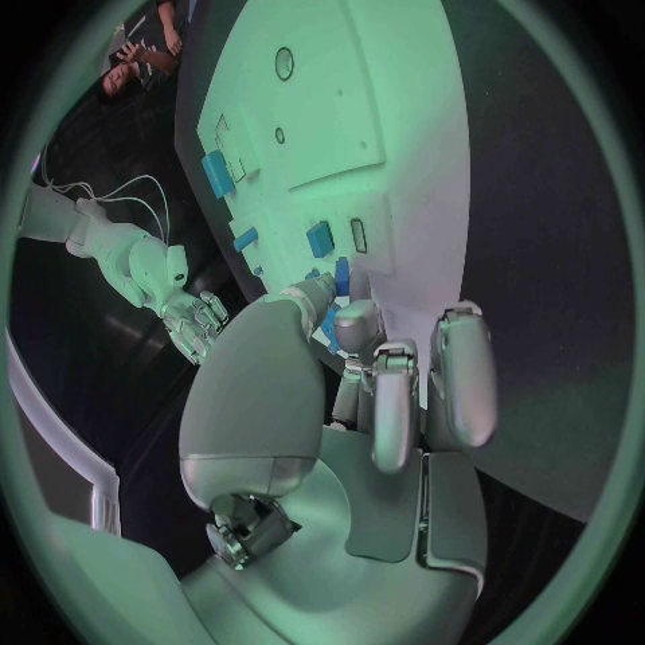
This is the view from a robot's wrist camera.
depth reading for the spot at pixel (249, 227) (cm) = 26.0
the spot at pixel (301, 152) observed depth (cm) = 12.2
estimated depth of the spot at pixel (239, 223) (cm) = 27.9
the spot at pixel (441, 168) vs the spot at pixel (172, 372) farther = spot at pixel (172, 372)
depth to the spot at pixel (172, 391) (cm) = 96.6
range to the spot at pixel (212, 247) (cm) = 102.6
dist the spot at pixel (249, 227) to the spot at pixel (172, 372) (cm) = 131.1
